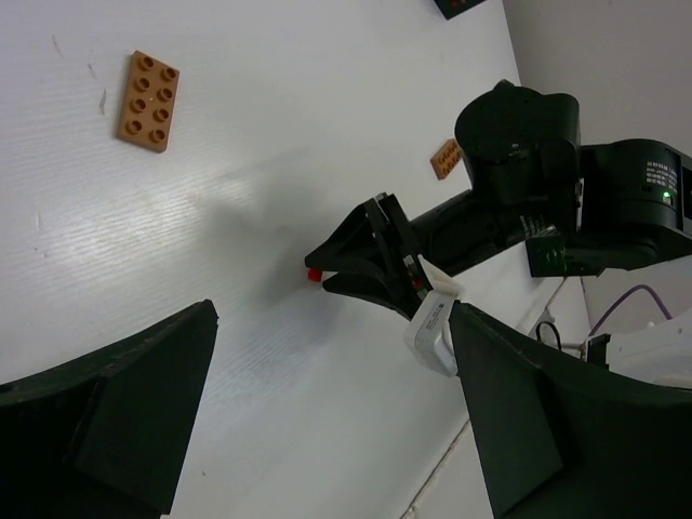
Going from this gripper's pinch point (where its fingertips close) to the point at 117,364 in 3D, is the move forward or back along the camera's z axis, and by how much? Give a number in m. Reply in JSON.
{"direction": "back", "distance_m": 0.058}

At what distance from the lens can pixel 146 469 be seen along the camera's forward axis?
0.329ft

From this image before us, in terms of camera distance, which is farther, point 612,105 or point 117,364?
point 612,105

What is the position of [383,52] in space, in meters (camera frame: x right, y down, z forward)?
(0.040, -0.249, 0.505)

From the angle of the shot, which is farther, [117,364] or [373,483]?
[373,483]

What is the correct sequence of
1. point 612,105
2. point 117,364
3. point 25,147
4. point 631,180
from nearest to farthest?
point 117,364
point 25,147
point 631,180
point 612,105

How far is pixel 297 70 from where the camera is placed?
409 mm

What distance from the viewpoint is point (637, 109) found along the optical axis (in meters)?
0.758

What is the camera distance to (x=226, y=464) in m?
0.330

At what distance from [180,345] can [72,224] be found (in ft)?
0.658

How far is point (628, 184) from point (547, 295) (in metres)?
0.596

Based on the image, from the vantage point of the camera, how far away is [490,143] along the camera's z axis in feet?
0.839

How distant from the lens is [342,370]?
424 mm

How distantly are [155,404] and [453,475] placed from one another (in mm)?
535

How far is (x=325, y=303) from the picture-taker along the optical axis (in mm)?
415

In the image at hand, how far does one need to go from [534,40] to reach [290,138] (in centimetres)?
66.6

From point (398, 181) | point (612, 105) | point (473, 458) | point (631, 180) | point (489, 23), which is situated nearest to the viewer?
point (631, 180)

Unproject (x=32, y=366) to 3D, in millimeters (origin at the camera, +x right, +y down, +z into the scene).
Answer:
(-187, 63, 248)

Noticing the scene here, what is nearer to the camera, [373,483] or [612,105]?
[373,483]

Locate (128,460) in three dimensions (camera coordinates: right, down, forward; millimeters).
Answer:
(-49, 44, 92)

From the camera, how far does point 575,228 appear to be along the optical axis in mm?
289

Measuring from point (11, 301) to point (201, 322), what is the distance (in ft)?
0.593

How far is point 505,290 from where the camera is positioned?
2.275 ft

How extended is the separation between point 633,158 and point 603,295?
0.761 metres

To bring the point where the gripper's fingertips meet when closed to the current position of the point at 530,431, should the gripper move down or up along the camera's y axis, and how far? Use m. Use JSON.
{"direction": "down", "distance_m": 0.017}

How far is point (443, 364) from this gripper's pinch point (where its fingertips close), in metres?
0.140

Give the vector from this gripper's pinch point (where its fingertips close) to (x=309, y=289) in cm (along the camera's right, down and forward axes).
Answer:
(-3.1, 0.9, 25.2)
